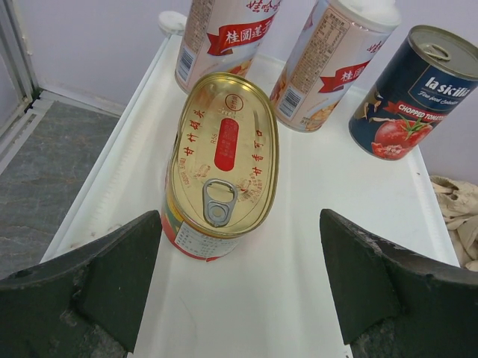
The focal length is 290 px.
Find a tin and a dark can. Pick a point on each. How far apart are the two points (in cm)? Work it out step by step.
Tin: pixel (221, 177), depth ≈ 18.4 cm
Dark can: pixel (430, 74), depth ≈ 23.2 cm
Difference in the image plane ≈ 18.4 cm
Depth difference = 23.2 − 18.4 = 4.8 cm
Total distance = √(difference in the image plane² + depth difference²) = √(18.4² + 4.8²) = 19.0 cm
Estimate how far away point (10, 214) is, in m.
0.448
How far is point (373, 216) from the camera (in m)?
0.257
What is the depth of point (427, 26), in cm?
26.1
